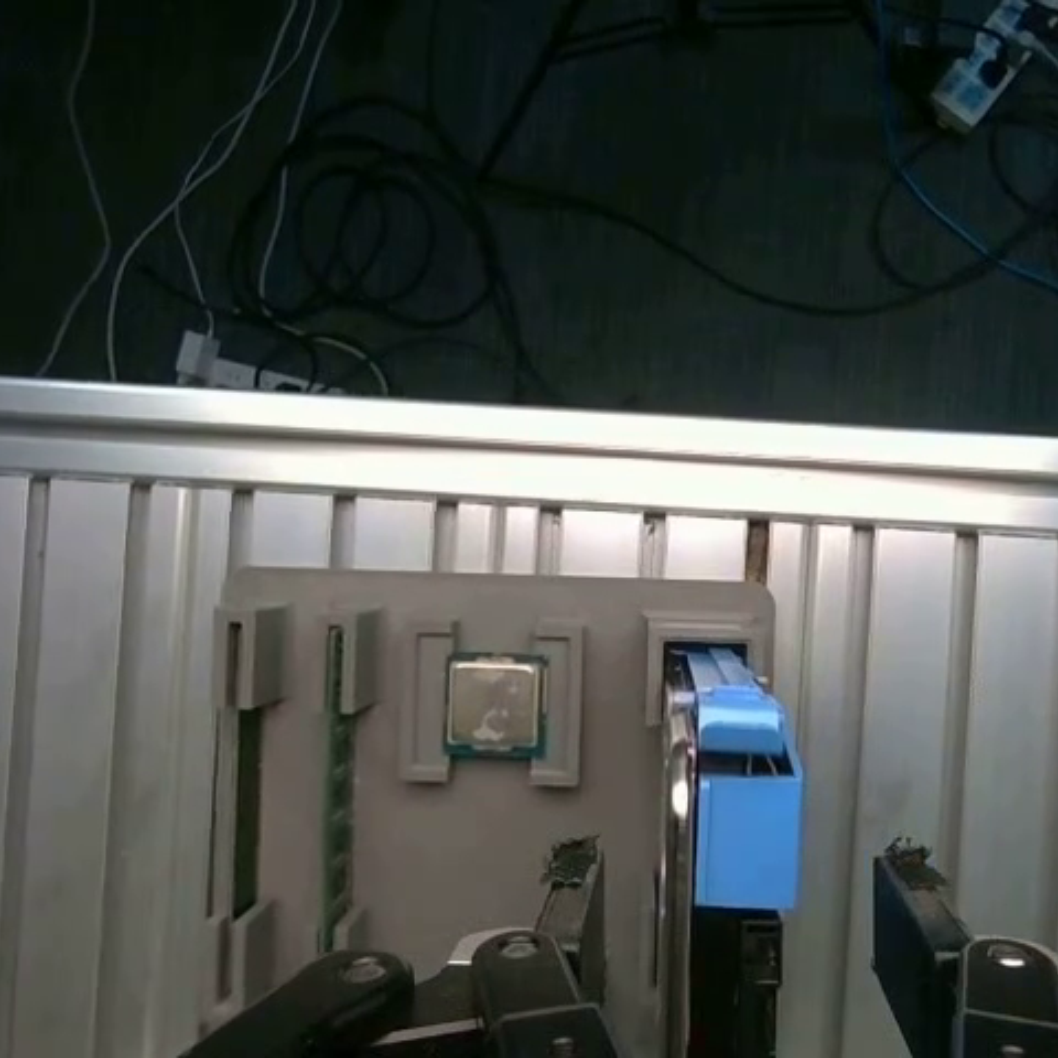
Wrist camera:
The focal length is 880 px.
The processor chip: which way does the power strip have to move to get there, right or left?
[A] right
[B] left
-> [B]
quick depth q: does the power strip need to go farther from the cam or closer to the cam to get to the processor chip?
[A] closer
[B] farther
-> [A]
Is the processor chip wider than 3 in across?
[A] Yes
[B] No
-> [B]
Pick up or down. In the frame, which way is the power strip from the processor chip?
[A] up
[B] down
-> [A]
